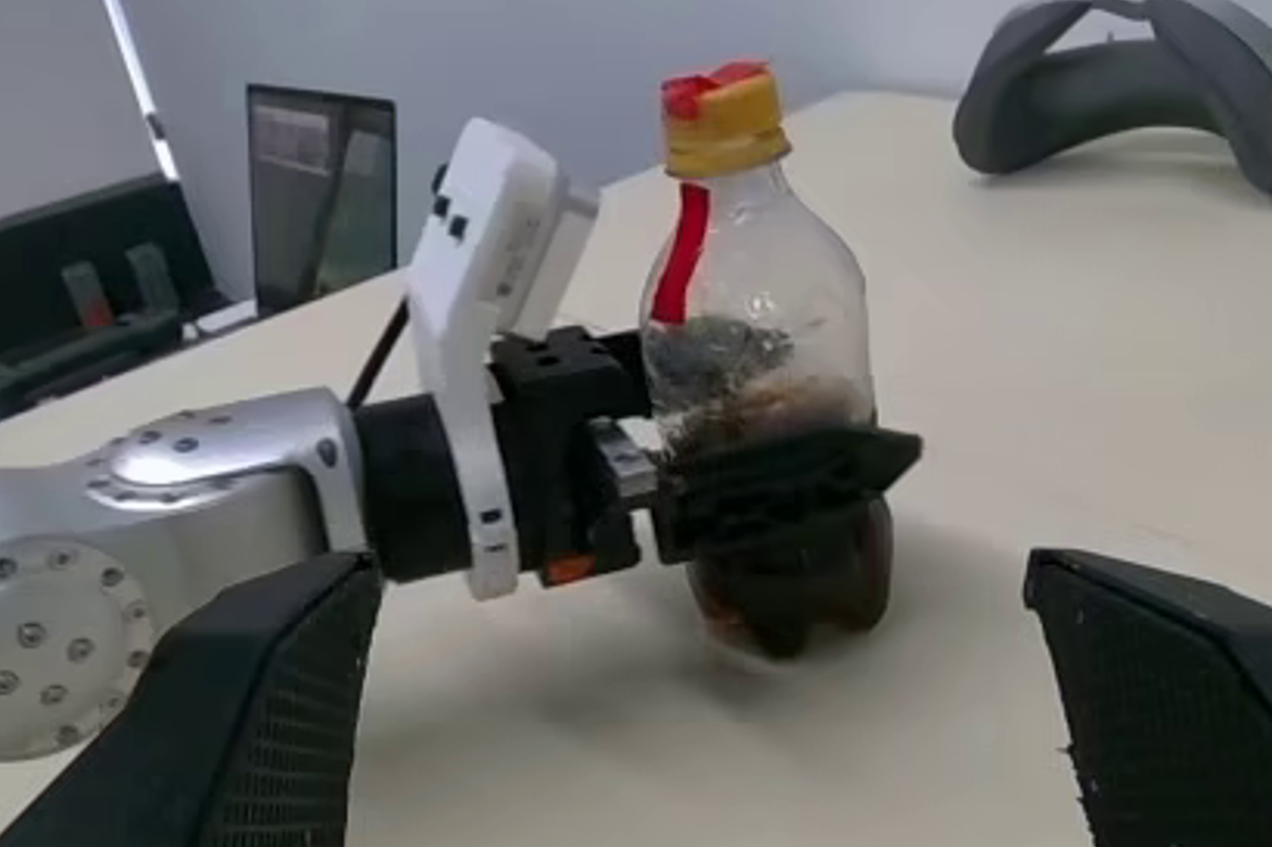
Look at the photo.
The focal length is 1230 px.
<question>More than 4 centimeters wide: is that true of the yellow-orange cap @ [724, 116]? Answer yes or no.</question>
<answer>No.</answer>
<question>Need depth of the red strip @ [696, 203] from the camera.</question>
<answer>30.3 centimeters.</answer>
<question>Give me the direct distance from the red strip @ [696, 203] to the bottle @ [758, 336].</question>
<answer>3.6 centimeters.</answer>
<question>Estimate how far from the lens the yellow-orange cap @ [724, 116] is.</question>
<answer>28.3 centimeters.</answer>
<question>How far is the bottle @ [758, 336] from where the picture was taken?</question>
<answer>30.4 centimeters.</answer>
